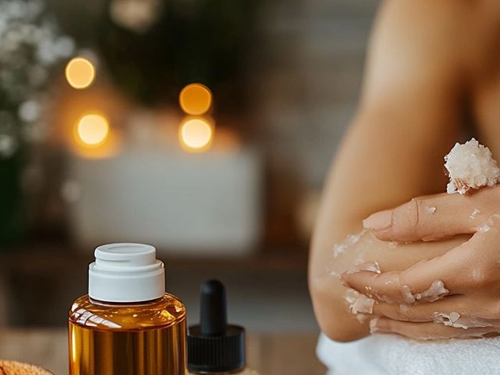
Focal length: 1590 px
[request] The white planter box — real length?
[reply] Approx. 0.28m.
